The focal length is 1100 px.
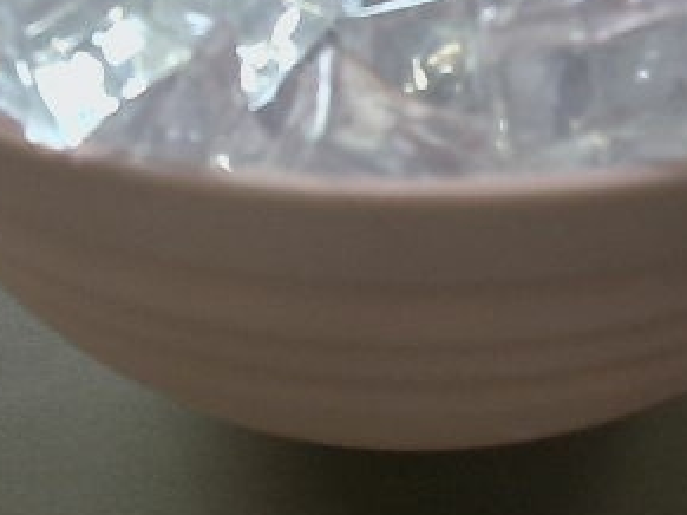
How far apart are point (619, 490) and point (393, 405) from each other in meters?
0.092

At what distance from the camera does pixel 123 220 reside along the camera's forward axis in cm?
12.0

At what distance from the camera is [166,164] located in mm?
114

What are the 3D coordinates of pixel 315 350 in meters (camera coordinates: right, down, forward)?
(-0.003, 0.011, 0.132)

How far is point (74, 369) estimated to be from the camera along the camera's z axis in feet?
0.789

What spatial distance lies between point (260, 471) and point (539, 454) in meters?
0.057

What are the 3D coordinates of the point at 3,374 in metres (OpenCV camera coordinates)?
(-0.074, 0.026, 0.241)

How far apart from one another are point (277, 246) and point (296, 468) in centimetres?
11.6

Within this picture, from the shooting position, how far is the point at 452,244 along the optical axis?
0.372 feet

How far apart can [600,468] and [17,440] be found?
0.120m

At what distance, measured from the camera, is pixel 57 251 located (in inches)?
5.18

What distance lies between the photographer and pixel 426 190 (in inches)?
4.30

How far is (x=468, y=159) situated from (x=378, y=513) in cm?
8.6

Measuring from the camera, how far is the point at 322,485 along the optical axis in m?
0.221

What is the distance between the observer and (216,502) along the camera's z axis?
220 mm

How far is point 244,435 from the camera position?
22.9 cm

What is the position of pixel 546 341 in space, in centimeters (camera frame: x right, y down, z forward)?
(2.4, 1.0, 13.0)

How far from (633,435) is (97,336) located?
0.121 metres
